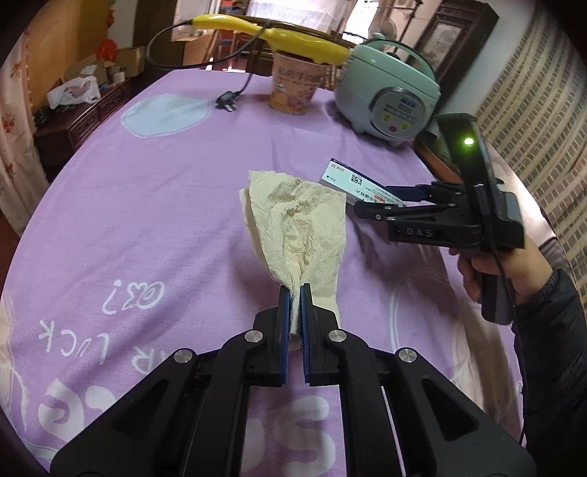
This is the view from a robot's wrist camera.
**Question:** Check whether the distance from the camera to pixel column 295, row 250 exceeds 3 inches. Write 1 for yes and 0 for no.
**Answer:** 1

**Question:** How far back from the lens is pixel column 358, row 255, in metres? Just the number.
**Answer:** 0.23

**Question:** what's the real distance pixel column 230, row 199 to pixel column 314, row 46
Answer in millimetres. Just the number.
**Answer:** 284

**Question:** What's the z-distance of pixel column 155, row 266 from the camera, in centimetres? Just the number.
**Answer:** 16

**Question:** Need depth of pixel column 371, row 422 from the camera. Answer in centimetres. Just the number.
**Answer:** 4

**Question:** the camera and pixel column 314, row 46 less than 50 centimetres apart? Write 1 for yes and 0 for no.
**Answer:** 1

